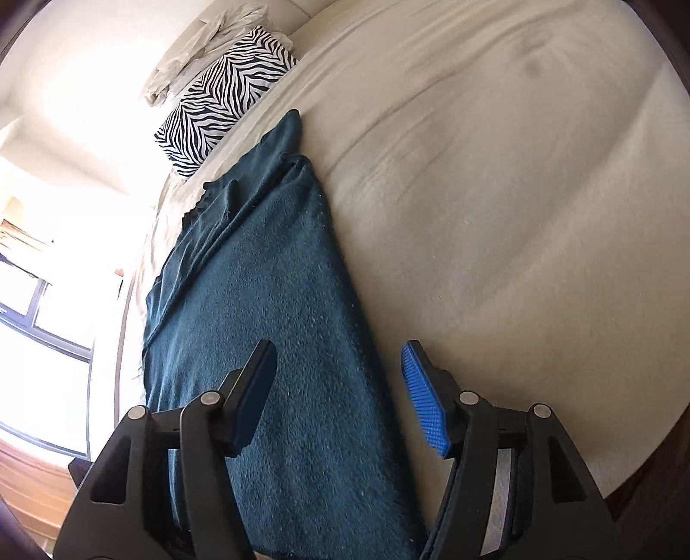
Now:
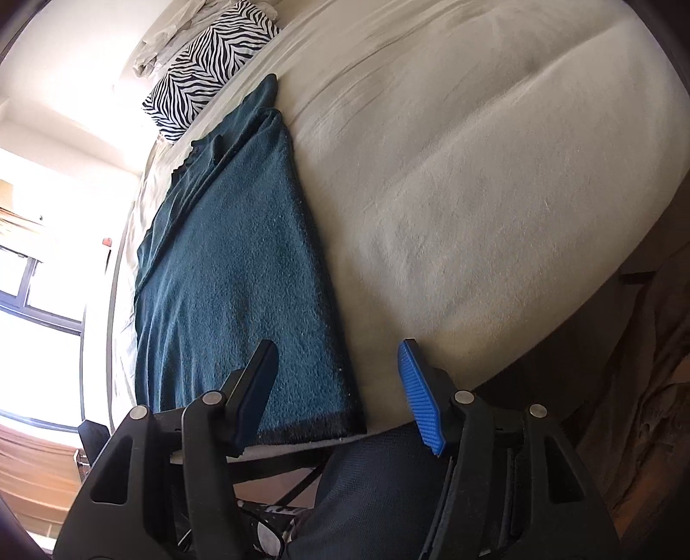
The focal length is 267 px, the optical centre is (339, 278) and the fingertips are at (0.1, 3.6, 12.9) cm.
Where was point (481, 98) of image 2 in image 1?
[586, 167]
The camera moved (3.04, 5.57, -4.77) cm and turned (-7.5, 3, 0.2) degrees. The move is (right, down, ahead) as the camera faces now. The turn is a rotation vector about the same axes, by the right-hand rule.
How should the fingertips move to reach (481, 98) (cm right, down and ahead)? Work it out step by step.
Same point in image 1: (586, 167)
Lens distortion: too large to triangulate
Depth ~ 13.9 cm
Right of the camera ~ 10.2 cm
Down from the camera ~ -13.0 cm
Offset = (right, down, depth) - fingertips = (10.2, -13.0, 13.9) - (0.1, 3.6, 12.9) = (10.1, -16.6, 1.0) cm
Between the fingers? no
